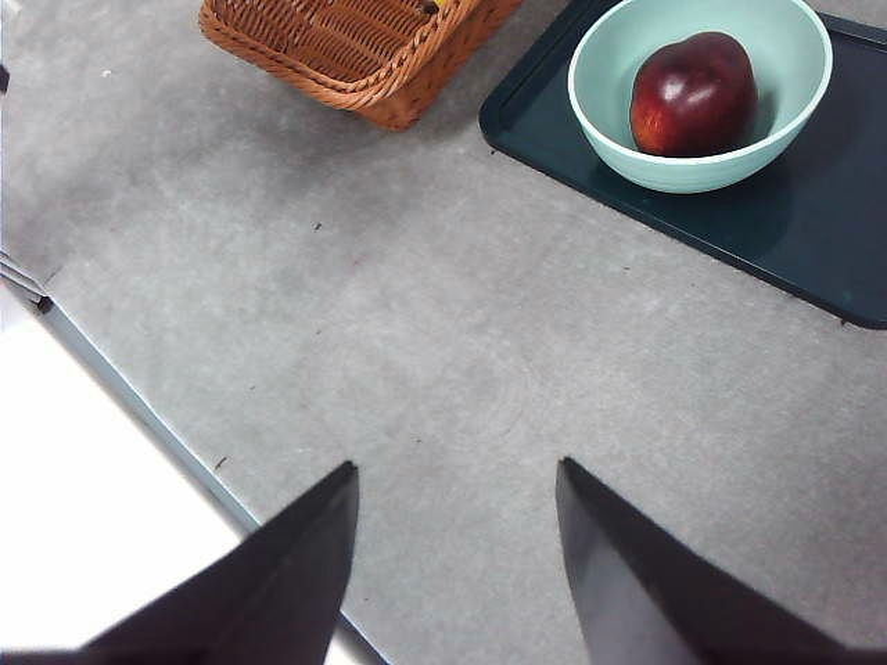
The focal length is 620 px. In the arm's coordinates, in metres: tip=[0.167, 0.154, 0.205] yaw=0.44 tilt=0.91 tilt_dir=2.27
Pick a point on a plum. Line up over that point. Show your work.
Plum: pixel (695, 92)
Going straight down, the gripper lands at: (584, 588)
Gap right in the picture ≈ 0.080 m
Gap up in the picture ≈ 0.212 m
Picture right, in the arm's axes = (cos(yaw), sin(yaw)) = (cos(0.44), sin(0.44)) = (0.905, 0.426)
Picture up, in the arm's axes = (-sin(yaw), cos(yaw)) = (-0.426, 0.905)
Move = gap right * picture right + gap up * picture up = 0.080 * (0.905, 0.426) + 0.212 * (-0.426, 0.905) = (-0.018, 0.226) m
New position = tip + move = (0.167, 0.154) + (-0.018, 0.226) = (0.149, 0.380) m
Distance to move = sqrt((-0.018)^2 + 0.226^2) = 0.227 m
Already lined up (within 0.02 m)? 0.227 >= 0.02, so no
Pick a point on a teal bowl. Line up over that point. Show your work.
Teal bowl: pixel (700, 164)
Going straight down, the gripper lands at: (584, 588)
Gap right in the picture ≈ 0.076 m
Gap up in the picture ≈ 0.171 m
Picture right, in the arm's axes = (cos(yaw), sin(yaw)) = (cos(0.44), sin(0.44)) = (0.905, 0.426)
Picture up, in the arm's axes = (-sin(yaw), cos(yaw)) = (-0.426, 0.905)
Move = gap right * picture right + gap up * picture up = 0.076 * (0.905, 0.426) + 0.171 * (-0.426, 0.905) = (-0.004, 0.187) m
New position = tip + move = (0.167, 0.154) + (-0.004, 0.187) = (0.163, 0.341) m
Distance to move = sqrt((-0.004)^2 + 0.187^2) = 0.187 m
Already lined up (within 0.02 m)? 0.187 >= 0.02, so no
